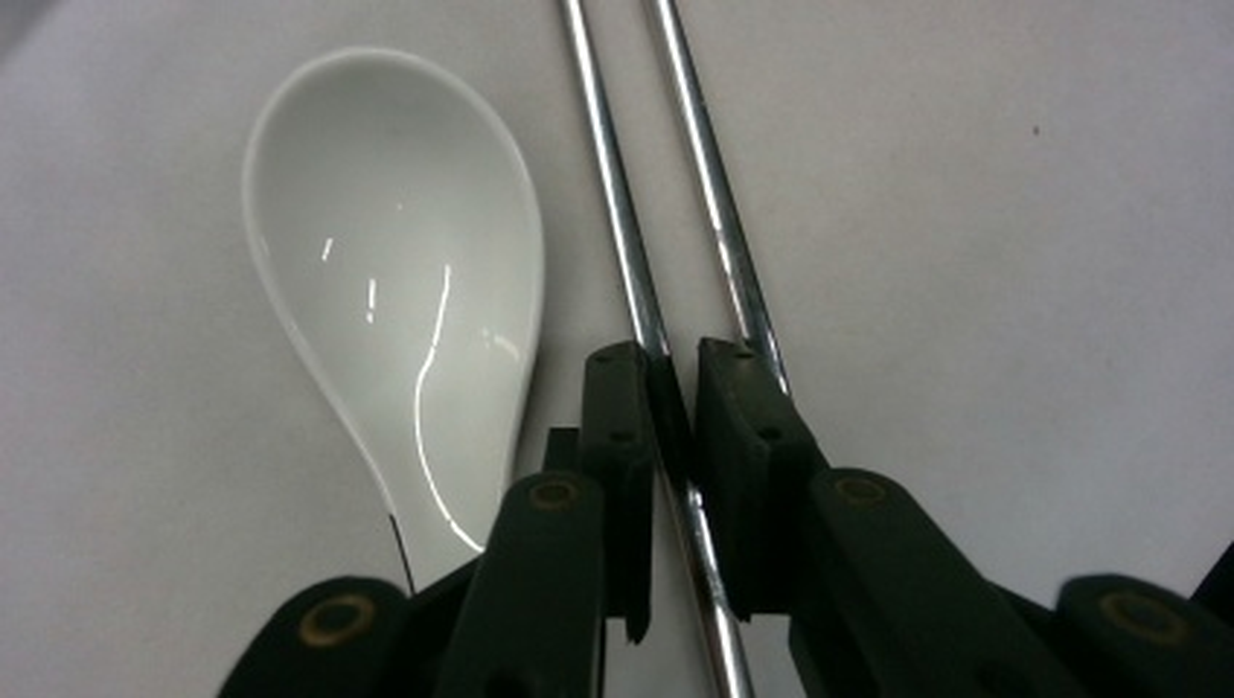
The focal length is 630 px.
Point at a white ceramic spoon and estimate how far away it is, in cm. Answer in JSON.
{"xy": [391, 210], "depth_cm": 10.0}
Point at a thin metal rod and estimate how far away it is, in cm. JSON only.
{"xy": [731, 670], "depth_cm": 11.1}
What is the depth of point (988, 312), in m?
0.115
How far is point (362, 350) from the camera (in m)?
0.106
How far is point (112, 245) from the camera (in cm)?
10.7
